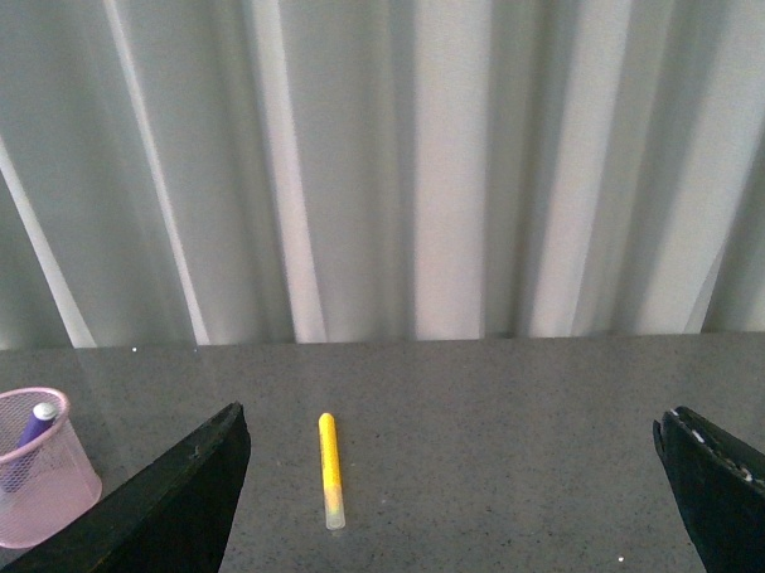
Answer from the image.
<question>Left of the end effector or right of it, where's the purple pen at (x=43, y=414)? Reply in plain English.</question>
<answer>Left, as far as I can tell.</answer>
<question>Please estimate how far the purple pen at (x=43, y=414) lies ahead of the gripper tips along its pointing axis. Roughly is fine. Reply in plain English.</question>
<answer>Looks like 227 millimetres.</answer>
<question>Is the yellow pen at (x=332, y=477) at a distance of less than 850 millimetres from the tips of the gripper fingers? Yes or no?</question>
<answer>Yes.</answer>
